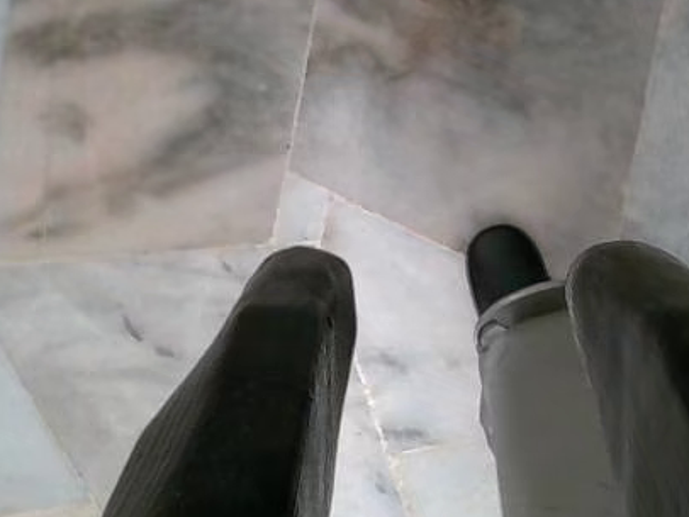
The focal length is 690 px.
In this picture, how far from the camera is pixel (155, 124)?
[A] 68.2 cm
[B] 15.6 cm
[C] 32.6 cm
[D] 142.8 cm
[A] 68.2 cm

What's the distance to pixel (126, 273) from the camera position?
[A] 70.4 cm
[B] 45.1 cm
[A] 70.4 cm

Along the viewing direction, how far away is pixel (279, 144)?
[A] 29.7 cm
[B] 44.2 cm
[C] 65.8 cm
[C] 65.8 cm

